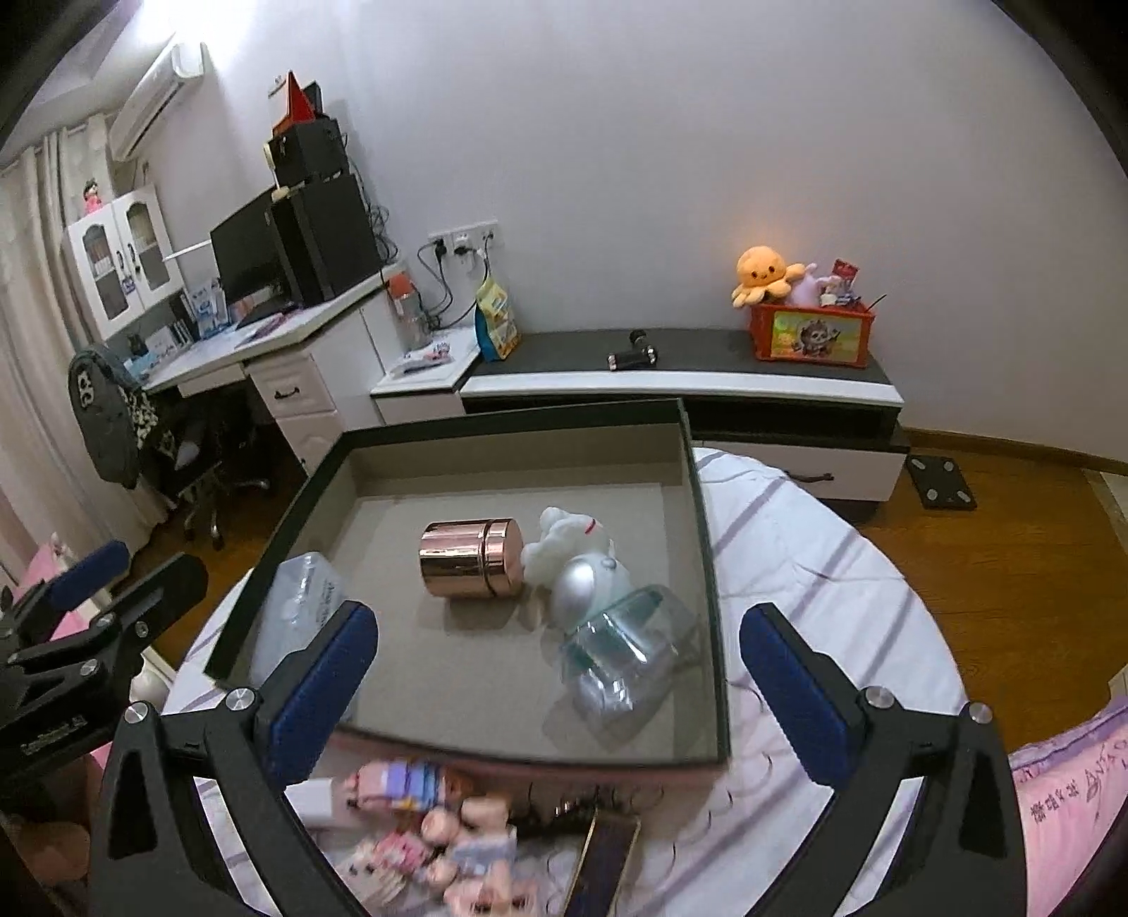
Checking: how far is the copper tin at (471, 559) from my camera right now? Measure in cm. 23.6 centimeters.
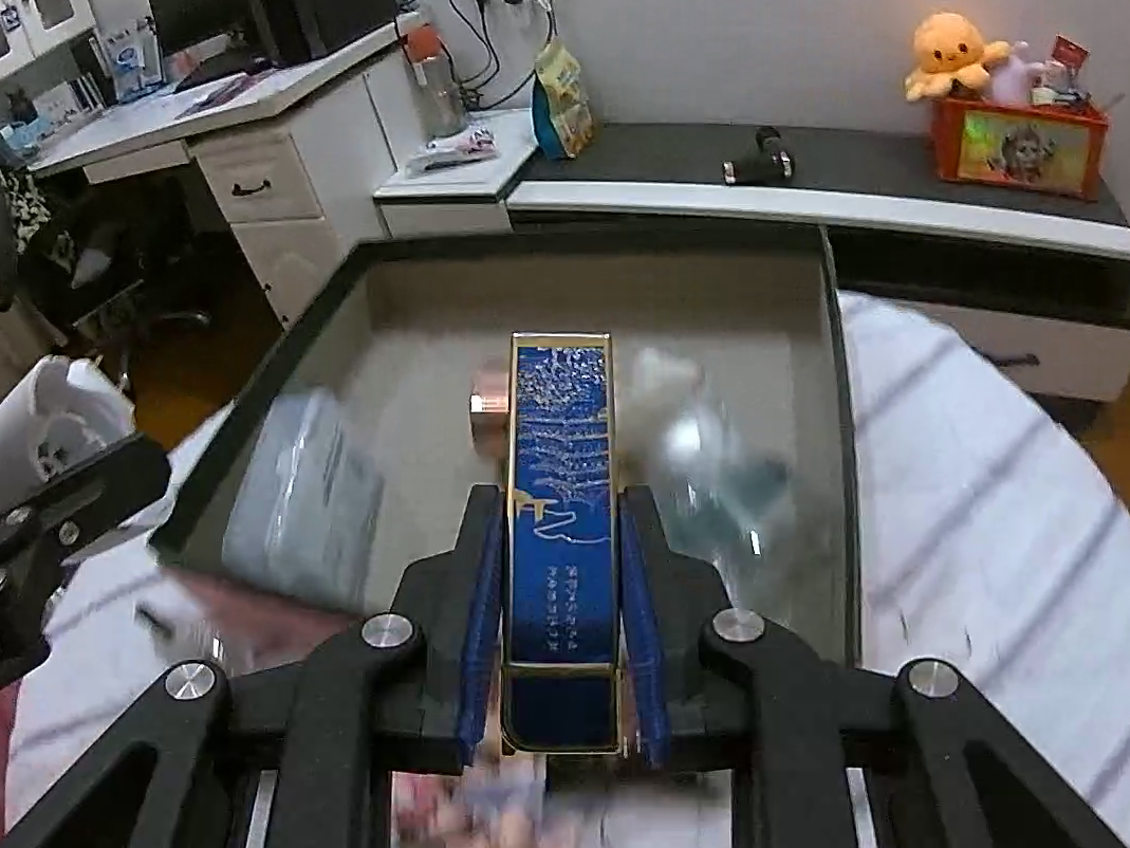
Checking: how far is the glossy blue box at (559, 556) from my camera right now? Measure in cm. 10.2 centimeters.
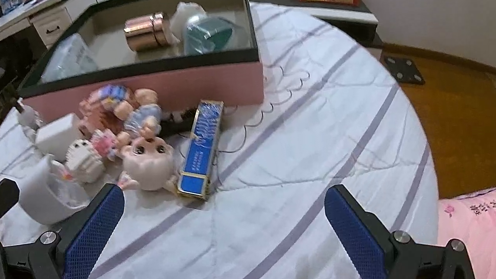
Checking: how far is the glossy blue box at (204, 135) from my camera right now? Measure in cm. 18.2 centimeters.
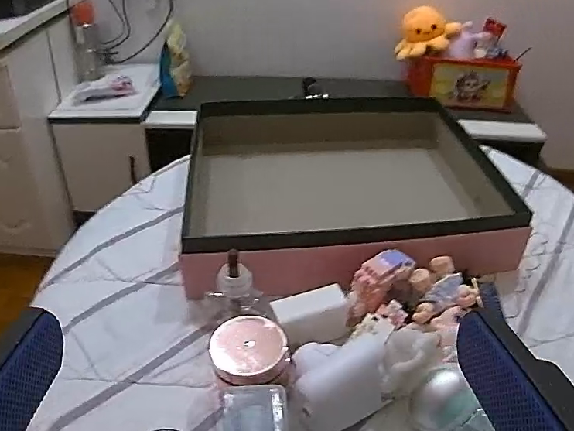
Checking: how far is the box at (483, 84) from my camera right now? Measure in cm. 131.2 centimeters.
